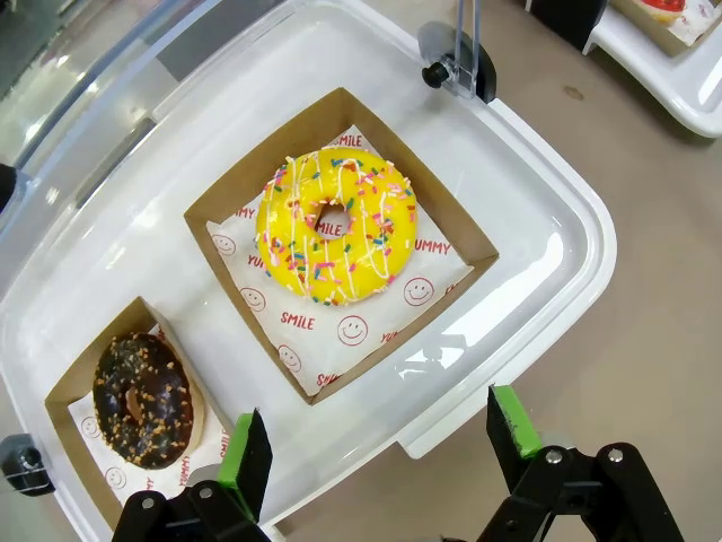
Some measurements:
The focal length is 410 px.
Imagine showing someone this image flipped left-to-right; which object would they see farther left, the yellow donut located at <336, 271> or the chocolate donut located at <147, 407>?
the yellow donut
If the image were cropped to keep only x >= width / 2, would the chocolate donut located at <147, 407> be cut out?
yes
